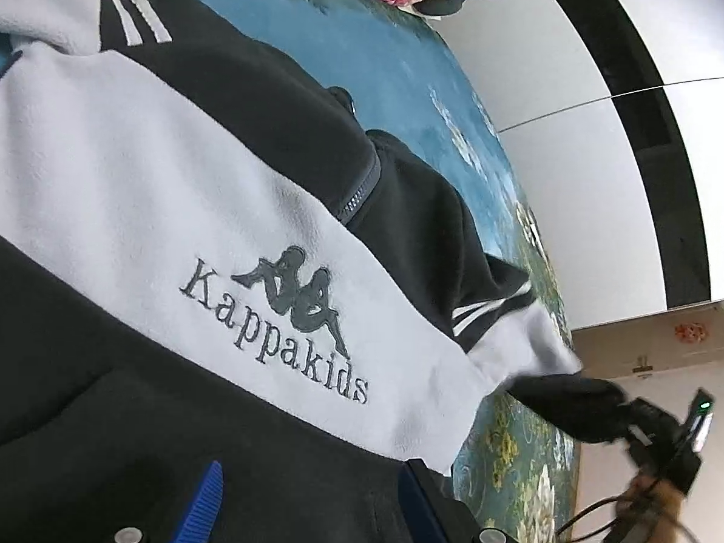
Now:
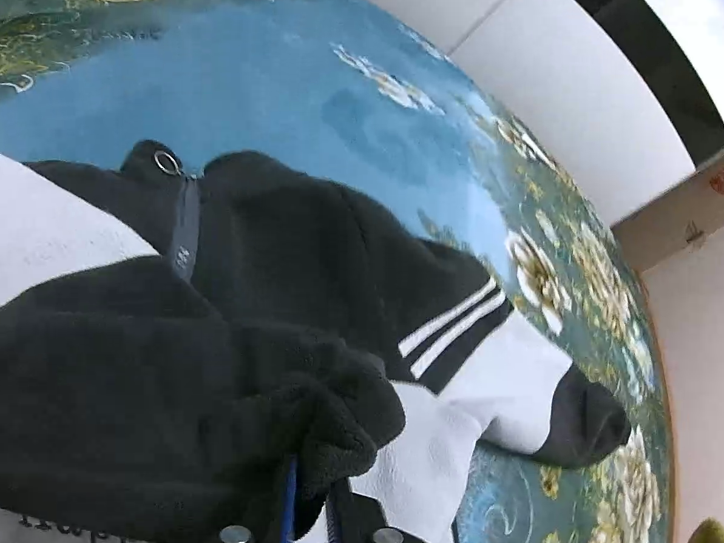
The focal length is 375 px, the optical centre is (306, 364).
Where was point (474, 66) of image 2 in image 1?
[513, 153]
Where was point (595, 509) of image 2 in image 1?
[518, 523]
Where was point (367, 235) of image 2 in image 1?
[460, 227]
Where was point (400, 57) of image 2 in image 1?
[468, 120]
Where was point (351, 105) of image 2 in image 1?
[435, 142]
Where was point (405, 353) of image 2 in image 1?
[454, 316]
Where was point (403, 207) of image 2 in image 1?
hidden
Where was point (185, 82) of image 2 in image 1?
[342, 60]
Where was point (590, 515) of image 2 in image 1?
[515, 525]
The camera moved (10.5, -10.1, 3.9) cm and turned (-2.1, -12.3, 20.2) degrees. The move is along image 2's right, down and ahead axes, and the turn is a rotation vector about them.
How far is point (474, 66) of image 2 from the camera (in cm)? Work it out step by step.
Same point in image 1: (513, 153)
Lens distortion: too large to triangulate
Depth ≈ 93.4 cm
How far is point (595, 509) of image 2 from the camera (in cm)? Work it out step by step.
Same point in image 1: (518, 523)
Lens distortion: too large to triangulate
Depth ≈ 34.6 cm
